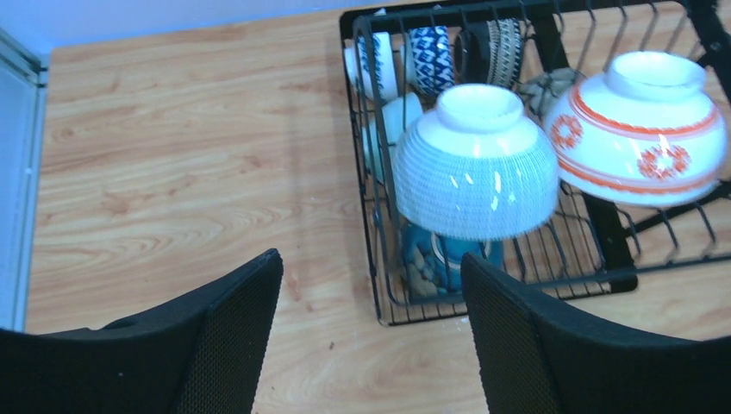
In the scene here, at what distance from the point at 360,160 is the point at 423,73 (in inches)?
5.34

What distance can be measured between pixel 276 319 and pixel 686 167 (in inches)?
16.00

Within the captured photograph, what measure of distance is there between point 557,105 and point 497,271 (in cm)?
18.6

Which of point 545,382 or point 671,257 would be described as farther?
point 671,257

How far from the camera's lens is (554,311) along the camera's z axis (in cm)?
8.7

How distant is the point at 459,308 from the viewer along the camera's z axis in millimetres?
447

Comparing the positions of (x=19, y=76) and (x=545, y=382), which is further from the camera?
(x=19, y=76)

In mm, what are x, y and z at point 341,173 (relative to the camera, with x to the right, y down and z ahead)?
(-41, -49, 500)

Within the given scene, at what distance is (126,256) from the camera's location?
466 millimetres

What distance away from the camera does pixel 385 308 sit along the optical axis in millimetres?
448

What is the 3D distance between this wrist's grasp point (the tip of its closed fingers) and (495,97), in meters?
0.129

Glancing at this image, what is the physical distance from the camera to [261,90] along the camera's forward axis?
53.9 centimetres

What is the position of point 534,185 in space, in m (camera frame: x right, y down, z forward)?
(0.092, -0.014, 0.210)

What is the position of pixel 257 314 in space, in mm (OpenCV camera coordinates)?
(-37, 33, 119)

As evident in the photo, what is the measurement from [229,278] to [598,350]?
9.4 cm

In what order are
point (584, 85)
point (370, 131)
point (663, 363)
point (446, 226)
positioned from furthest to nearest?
point (370, 131), point (584, 85), point (446, 226), point (663, 363)

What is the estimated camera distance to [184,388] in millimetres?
75

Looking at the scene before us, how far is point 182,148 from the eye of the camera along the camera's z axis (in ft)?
1.676

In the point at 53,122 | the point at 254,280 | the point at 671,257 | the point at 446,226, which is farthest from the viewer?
the point at 53,122

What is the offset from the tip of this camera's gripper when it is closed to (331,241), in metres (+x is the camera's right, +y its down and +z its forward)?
(-0.051, 0.021, 0.323)

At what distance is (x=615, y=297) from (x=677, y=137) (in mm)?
311

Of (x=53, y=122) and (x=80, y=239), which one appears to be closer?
(x=80, y=239)

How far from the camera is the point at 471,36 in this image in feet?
1.500

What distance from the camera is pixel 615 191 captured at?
8.86 inches

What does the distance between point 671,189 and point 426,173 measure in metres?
0.145

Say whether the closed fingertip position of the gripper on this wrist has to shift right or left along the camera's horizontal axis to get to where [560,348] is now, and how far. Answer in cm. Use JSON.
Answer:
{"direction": "right", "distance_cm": 3.7}

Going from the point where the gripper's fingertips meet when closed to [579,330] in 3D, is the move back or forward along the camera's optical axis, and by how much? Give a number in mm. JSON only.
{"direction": "back", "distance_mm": 78}
